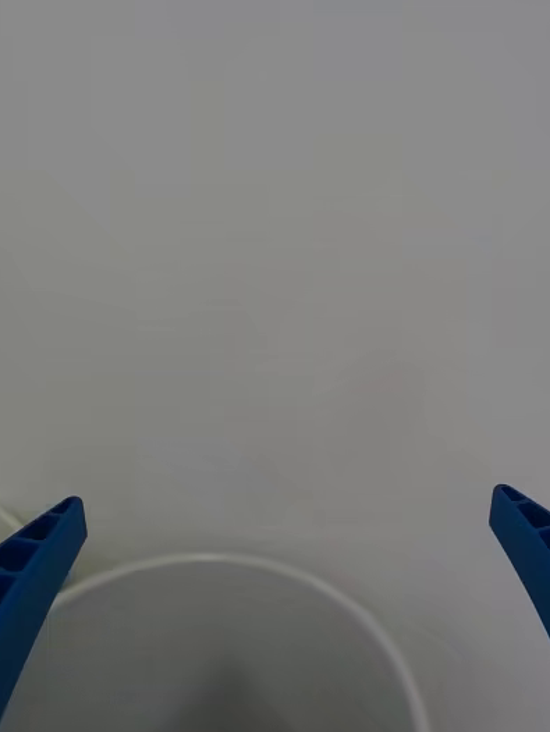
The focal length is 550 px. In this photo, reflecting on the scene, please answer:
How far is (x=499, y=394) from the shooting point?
29.1 centimetres

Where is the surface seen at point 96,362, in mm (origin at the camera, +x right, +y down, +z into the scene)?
(-103, -2, 320)

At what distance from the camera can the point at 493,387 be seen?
29.1cm

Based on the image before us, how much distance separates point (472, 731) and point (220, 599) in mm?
187

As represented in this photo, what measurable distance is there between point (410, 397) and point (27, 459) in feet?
0.791

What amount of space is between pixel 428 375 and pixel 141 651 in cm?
23.1

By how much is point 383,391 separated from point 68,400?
185 mm

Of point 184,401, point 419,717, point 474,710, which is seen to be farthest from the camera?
point 474,710

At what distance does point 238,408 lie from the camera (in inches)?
12.27

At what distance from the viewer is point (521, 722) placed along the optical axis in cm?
34.5

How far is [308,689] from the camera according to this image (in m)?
0.314

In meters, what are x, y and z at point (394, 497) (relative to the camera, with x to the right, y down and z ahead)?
(0.067, 0.074, 0.307)

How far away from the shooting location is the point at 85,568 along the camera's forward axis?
363mm

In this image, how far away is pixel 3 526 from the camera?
1.191 feet

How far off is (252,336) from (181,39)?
16.9 cm

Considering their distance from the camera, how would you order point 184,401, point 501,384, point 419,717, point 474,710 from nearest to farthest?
1. point 419,717
2. point 501,384
3. point 184,401
4. point 474,710

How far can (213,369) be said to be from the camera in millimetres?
311

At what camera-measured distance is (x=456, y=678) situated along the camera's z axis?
34.4 cm

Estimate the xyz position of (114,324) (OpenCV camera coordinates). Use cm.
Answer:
(-9.2, -2.4, 31.6)

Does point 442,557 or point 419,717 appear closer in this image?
point 419,717

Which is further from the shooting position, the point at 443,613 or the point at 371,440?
the point at 443,613

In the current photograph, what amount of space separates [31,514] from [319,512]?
19.4cm

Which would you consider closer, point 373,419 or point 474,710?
point 373,419
